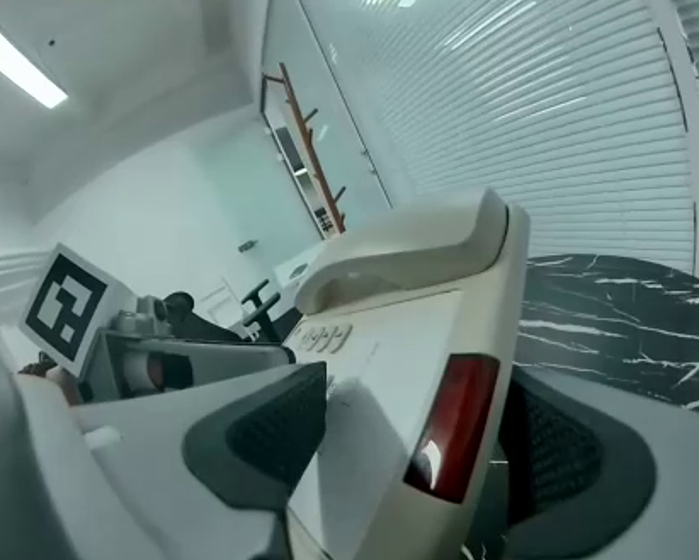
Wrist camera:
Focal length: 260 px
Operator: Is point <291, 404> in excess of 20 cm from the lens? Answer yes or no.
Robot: no
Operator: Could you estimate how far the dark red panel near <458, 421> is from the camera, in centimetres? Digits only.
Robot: 5.5
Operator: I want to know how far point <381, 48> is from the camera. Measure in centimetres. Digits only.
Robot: 67.5
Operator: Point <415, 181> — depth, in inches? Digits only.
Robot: 36.7
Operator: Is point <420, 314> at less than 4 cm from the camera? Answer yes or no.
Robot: no
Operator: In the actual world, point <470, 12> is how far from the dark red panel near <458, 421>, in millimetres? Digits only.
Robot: 776
